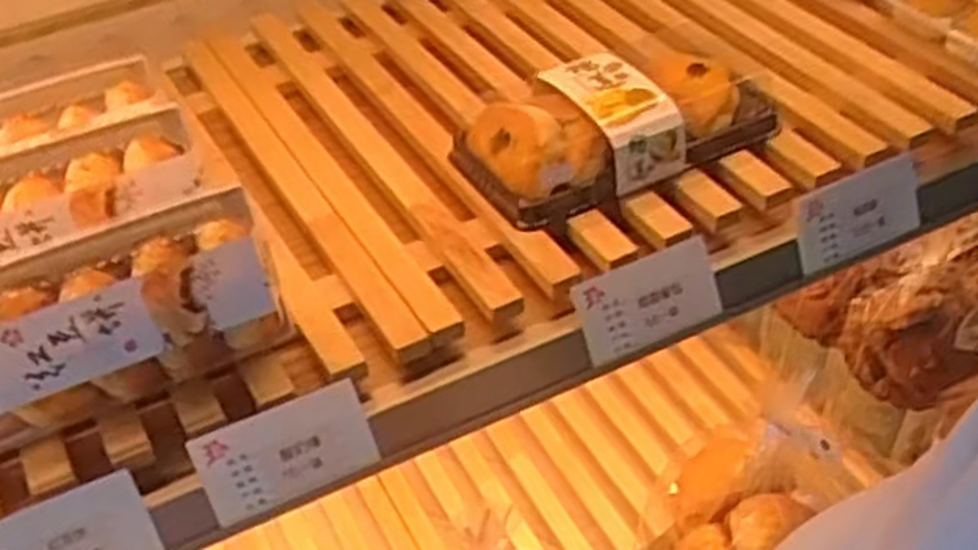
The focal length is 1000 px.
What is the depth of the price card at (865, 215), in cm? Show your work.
Edges: (796, 240), (918, 188)
True size: about 8.2 cm
Size in the image = sqrt((918 - 796)^2 + (240 - 188)^2) = 133 px
Depth = focal length * true size / size in the image = 1000 * 8.2 / 133 = 61.7 cm
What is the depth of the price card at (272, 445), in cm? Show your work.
Edges: (202, 487), (369, 421)
True size: about 9.4 cm
Size in the image = sqrt((369 - 202)^2 + (487 - 421)^2) = 180 px
Depth = focal length * true size / size in the image = 1000 * 9.4 / 180 = 52.2 cm
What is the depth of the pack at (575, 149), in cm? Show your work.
Edges: (474, 187), (744, 76)
True size: about 18.6 cm
Size in the image = sqrt((744 - 474)^2 + (187 - 76)^2) = 292 px
Depth = focal length * true size / size in the image = 1000 * 18.6 / 292 = 63.7 cm
